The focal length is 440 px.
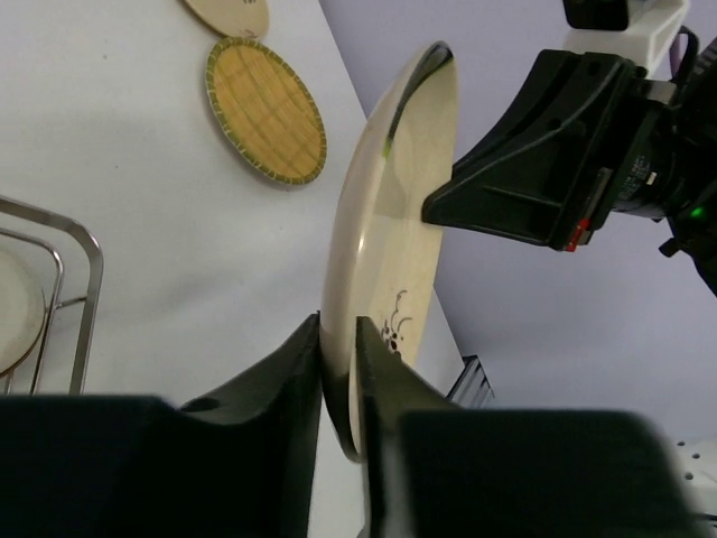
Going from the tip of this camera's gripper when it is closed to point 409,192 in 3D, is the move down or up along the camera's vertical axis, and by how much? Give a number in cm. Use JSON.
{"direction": "up", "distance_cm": 5.5}

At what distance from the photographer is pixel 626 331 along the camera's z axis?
0.67 metres

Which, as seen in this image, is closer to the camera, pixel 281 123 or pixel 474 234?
pixel 281 123

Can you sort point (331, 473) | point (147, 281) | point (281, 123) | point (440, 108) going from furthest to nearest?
point (281, 123) > point (331, 473) > point (147, 281) > point (440, 108)

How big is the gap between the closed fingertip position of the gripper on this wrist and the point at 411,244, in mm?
86

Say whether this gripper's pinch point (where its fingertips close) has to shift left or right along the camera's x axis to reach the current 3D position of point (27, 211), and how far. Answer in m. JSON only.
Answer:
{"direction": "left", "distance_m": 0.147}

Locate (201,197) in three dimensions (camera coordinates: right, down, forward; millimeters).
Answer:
(-148, -70, 415)

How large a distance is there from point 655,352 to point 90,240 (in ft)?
2.46

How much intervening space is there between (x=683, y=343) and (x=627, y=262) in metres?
0.14

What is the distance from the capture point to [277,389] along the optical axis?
0.272 ft

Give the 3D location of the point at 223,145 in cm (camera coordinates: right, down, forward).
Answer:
(-13.9, -13.2, 45.7)

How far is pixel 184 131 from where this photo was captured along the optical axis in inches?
16.56

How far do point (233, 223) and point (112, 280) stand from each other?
0.452 feet

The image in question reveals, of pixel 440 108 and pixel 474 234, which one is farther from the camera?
pixel 474 234

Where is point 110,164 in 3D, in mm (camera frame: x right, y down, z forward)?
(-200, -87, 352)

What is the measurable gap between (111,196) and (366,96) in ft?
1.75

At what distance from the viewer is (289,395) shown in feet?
0.27

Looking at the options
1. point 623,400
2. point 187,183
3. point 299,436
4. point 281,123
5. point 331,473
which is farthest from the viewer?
point 623,400

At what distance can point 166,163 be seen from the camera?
1.296ft

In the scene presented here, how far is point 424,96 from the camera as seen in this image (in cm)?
17.5

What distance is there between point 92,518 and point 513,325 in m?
0.79

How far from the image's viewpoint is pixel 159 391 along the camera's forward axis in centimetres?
33.5

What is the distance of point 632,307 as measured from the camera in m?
0.66

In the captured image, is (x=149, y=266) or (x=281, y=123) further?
(x=281, y=123)

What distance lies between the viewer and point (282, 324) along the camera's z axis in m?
0.46

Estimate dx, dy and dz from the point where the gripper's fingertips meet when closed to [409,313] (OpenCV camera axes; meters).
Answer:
(0.033, 0.004, 0.077)
